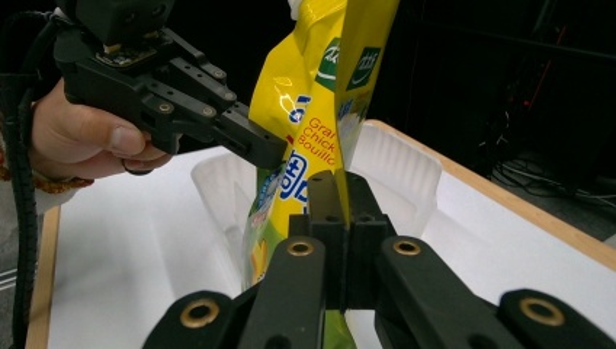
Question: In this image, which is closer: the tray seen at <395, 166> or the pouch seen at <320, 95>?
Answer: the pouch

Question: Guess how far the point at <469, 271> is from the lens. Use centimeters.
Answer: around 33.1 cm

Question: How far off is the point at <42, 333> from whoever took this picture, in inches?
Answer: around 10.3 in

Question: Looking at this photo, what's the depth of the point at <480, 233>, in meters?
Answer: around 0.379 m

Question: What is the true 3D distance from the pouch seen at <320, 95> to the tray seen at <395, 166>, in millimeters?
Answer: around 294 mm

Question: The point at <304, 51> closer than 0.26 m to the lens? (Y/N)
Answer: Y

